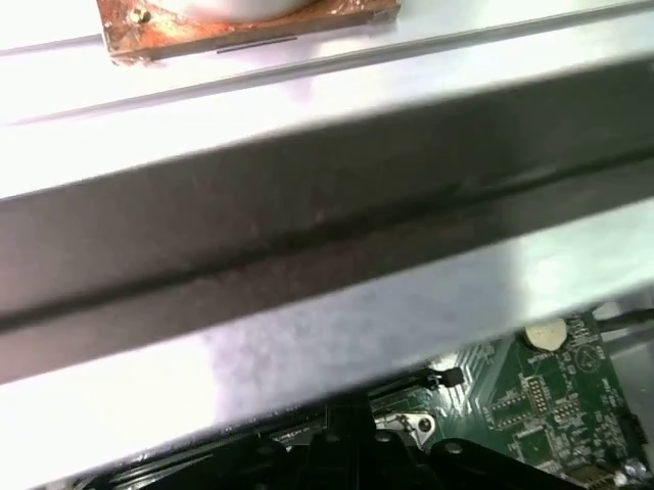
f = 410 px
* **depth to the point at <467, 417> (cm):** 17.5
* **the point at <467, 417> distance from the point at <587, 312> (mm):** 78
